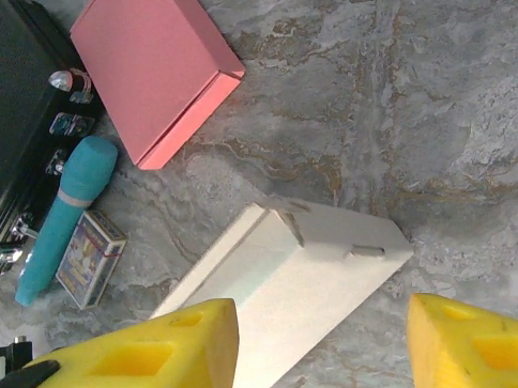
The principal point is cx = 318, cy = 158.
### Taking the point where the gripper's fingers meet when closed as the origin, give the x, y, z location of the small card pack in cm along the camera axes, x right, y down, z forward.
(-24.2, 7.0, 34.6)

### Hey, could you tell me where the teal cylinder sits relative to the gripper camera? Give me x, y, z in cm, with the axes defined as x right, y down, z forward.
(-27.1, 6.3, 44.4)

